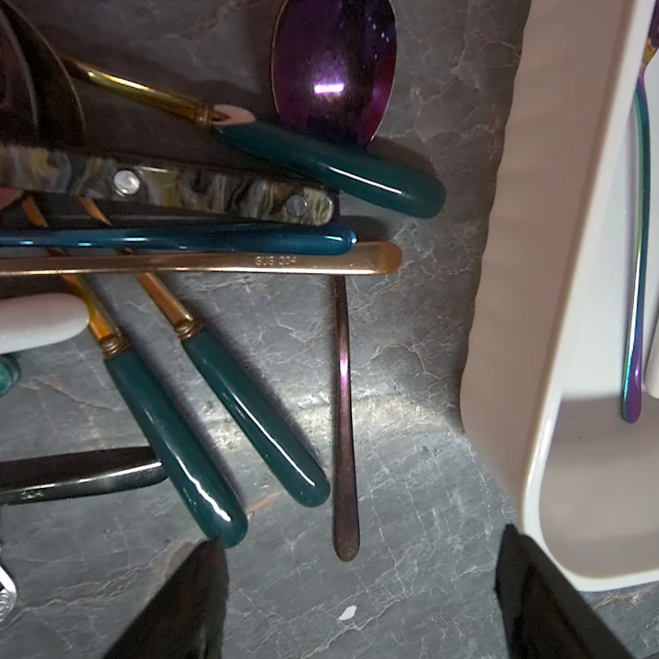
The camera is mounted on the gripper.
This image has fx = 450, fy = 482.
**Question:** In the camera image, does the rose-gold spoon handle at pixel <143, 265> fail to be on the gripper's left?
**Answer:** No

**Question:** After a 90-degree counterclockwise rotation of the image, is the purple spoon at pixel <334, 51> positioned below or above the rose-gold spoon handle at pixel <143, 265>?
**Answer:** Above

